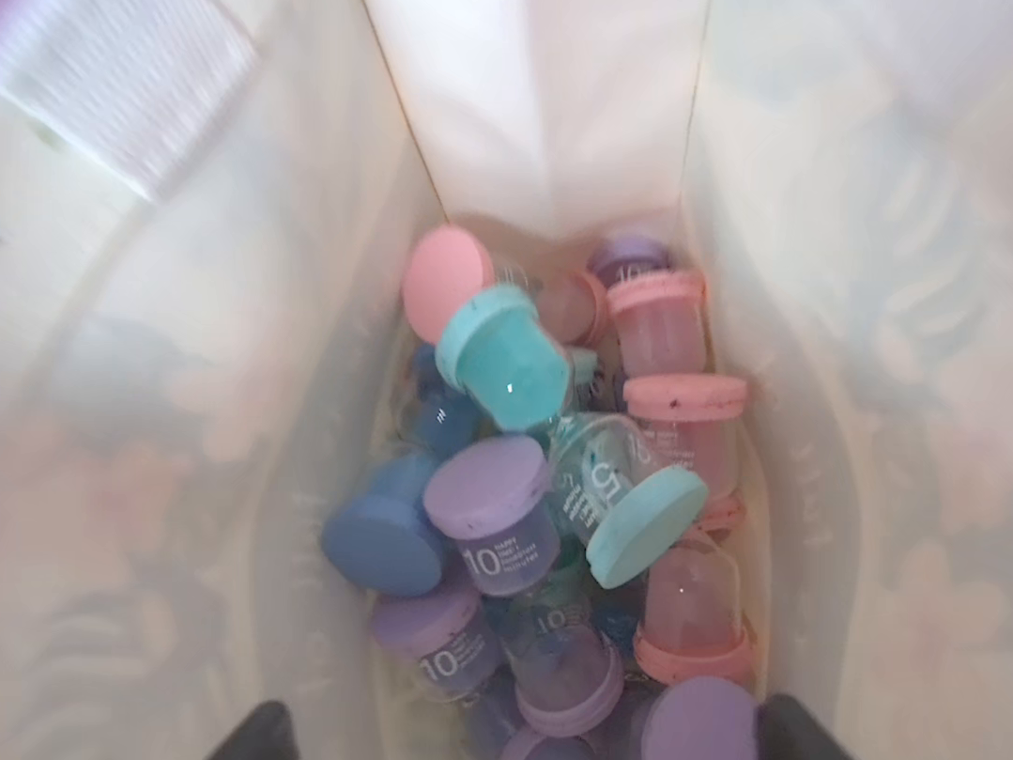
### teleop here, will the teal hourglass at (500, 362) fit between the pads at 0.6 inches open? (Y/N)
N

### What distance separates the teal hourglass at (500, 362) from the camera?
9 inches

### Where along the depth axis is the open canvas bag at (557, 73), counting from the camera?
8 inches

